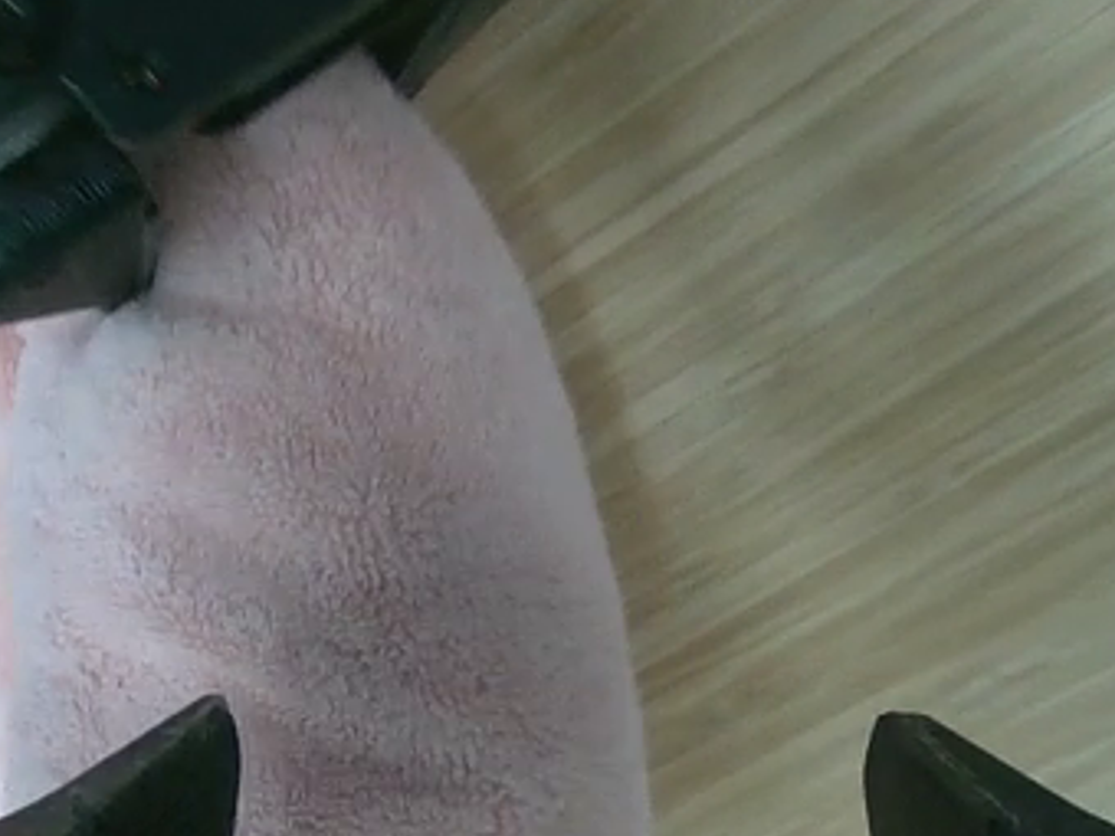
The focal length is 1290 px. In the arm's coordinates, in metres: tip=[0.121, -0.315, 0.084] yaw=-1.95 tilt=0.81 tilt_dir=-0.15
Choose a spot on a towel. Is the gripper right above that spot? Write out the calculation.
Towel: pixel (286, 483)
Going straight down, the gripper lands at: (625, 695)
Error right in the image ≈ -0.038 m
Error up in the image ≈ 0.031 m
Image right, in the arm's axes = (cos(yaw), sin(yaw)) = (cos(-1.95), sin(-1.95)) = (-0.370, -0.929)
Image up, in the arm's axes = (-sin(yaw), cos(yaw)) = (0.929, -0.370)
Move = error right · image right + error up · image up = -0.038 · (-0.370, -0.929) + 0.031 · (0.929, -0.370) = (0.043, 0.024) m
New position = tip + move = (0.121, -0.315) + (0.043, 0.024) = (0.164, -0.291) m
Distance to move = √(0.043² + 0.024²) = 0.049 m
Lined up (within 0.02 m)? 0.049 ≥ 0.02, so no
